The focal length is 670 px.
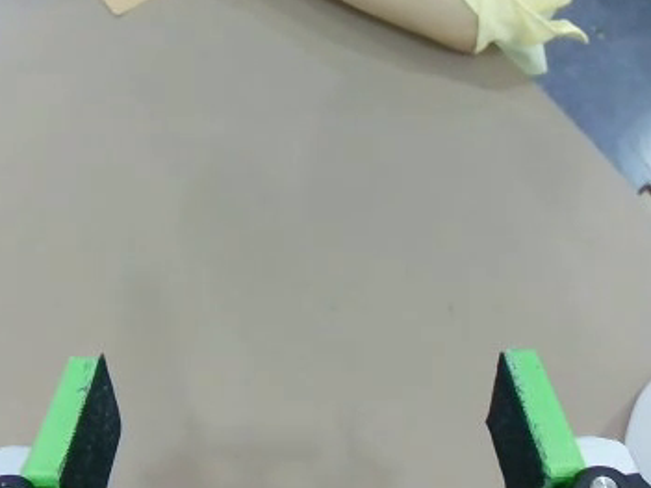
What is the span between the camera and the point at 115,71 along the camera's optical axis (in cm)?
53.5

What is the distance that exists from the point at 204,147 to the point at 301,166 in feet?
0.254

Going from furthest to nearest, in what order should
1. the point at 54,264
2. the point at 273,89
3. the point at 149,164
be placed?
the point at 273,89
the point at 149,164
the point at 54,264

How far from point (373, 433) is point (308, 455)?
4.8 centimetres

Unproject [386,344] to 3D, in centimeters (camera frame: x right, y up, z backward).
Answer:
(4.4, -7.3, -48.2)

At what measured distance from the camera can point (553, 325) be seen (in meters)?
0.501

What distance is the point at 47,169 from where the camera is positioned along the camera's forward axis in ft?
1.633

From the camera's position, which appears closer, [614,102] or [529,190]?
[529,190]

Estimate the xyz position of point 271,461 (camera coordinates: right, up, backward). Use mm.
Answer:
(-36, -149, -445)

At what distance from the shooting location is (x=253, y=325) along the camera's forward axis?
1.561ft

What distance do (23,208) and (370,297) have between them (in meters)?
0.273

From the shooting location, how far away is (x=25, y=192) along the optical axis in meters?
0.488

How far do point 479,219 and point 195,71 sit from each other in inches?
10.36

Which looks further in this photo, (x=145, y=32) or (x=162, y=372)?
(x=145, y=32)

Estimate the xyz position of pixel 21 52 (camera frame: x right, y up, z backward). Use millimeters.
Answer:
(-267, 163, -531)

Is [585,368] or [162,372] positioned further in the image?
[585,368]

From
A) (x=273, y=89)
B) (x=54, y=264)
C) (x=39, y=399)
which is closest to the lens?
(x=39, y=399)

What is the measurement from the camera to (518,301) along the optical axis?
0.506 m

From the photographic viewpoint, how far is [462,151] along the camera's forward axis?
546 mm

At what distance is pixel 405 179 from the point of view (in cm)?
53.0

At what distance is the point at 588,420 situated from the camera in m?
0.478

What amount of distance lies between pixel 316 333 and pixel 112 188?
19.0 cm

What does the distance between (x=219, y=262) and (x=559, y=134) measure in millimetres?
312
